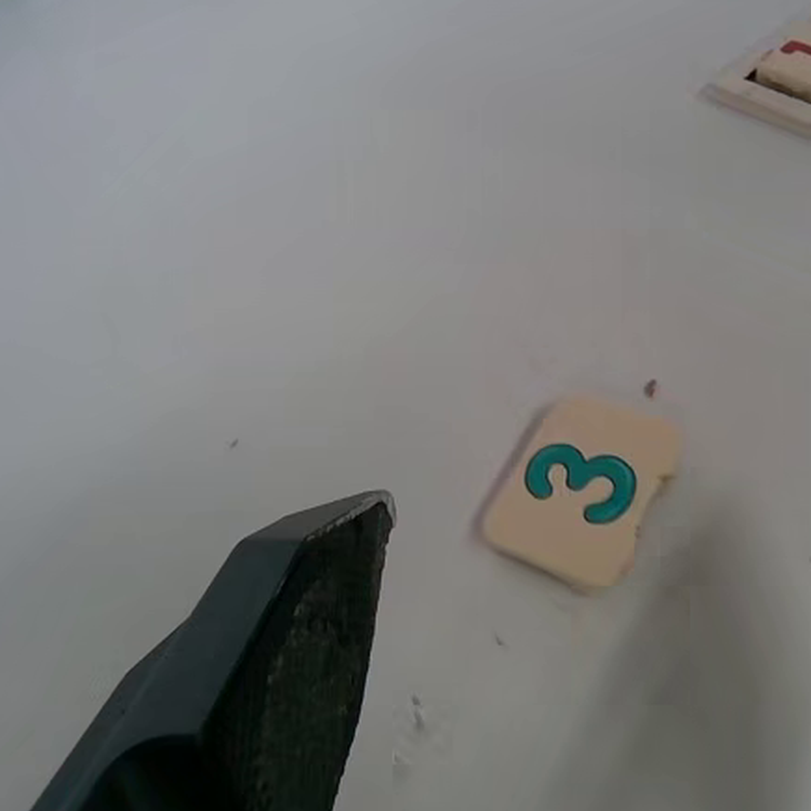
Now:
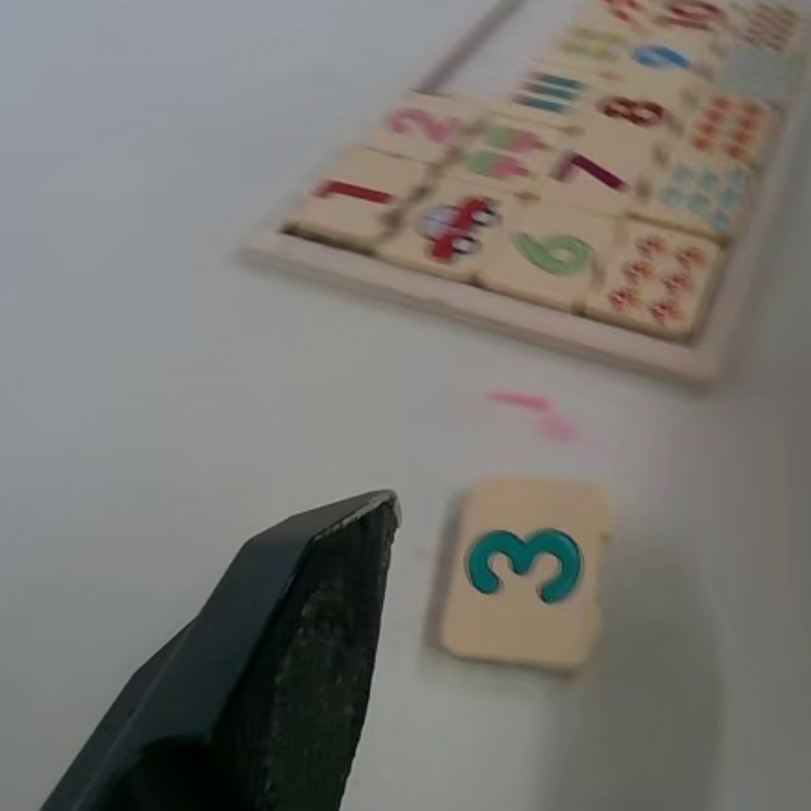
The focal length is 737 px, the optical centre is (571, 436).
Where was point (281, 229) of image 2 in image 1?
[745, 75]
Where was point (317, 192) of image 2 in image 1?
[781, 48]
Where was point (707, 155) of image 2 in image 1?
out of view
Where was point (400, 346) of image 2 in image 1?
out of view
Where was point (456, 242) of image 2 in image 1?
out of view
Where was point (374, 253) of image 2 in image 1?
out of view
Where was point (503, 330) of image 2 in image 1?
out of view
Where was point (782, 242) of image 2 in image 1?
out of view
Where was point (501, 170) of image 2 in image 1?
out of view
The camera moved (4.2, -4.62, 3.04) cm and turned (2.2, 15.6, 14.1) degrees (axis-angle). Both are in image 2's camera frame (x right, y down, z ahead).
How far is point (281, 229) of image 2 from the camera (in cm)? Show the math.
Match in image 1: (745, 75)
Lens distortion: small
Without the rotation = (745, 75) rotated by (-2.2, -15.6, -14.1) degrees = (455, 107)
Parallax in x = 455 - 281 = 174 px
Pixels from centre = 455 - 571 = -116 px
Depth = (focal length * move right - pixels from centre * move ahead) / parallax = (737 * 4.2 - (-116) * 3.04) / 174 = (3095.4 - (-352.64)) / 174 = 3448.04 / 174 = 19.8 cm
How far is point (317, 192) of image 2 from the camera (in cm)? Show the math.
Match in image 1: (781, 48)
Lens distortion: small
Without the rotation = (781, 48) rotated by (-2.2, -15.6, -14.1) degrees = (483, 78)
Parallax in x = 483 - 317 = 166 px
Pixels from centre = 483 - 571 = -88 px
Depth = (focal length * move right - pixels from centre * move ahead) / parallax = (737 * 4.2 - (-88) * 3.04) / 166 = (3095.4 - (-267.52)) / 166 = 3362.92 / 166 = 20.3 cm
